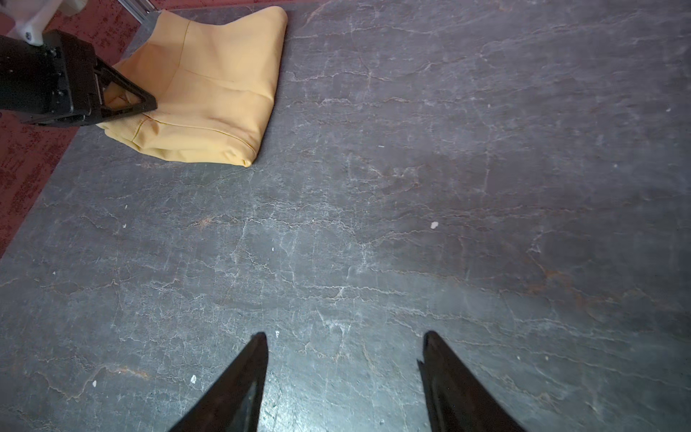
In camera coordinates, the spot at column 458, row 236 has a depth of 22.0 cm.
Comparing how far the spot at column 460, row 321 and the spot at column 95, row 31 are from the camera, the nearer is the spot at column 460, row 321.
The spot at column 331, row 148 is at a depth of 28.7 cm.
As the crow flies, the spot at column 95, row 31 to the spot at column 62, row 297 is 49.5 cm.
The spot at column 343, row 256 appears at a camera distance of 24.5 cm.
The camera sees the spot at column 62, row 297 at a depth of 34.4 cm.
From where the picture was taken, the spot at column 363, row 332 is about 22.0 cm away.
